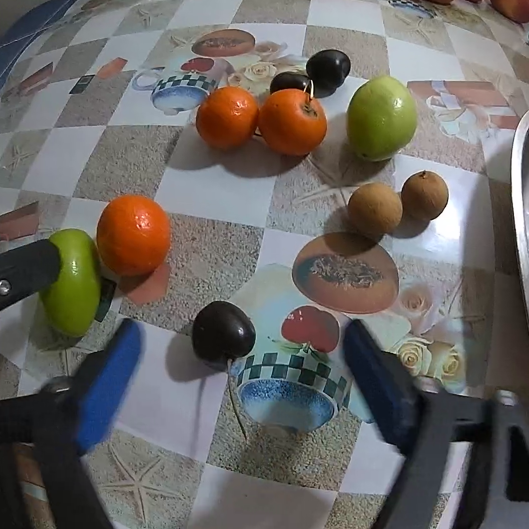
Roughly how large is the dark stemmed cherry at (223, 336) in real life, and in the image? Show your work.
Real span ~ 2.6 cm
Opposite edges: (205, 306), (236, 359)
Apparent span = sqrt((236 - 205)**2 + (359 - 306)**2) = 61 px
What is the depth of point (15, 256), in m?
0.092
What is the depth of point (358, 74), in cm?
17.8
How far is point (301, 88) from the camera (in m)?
0.158
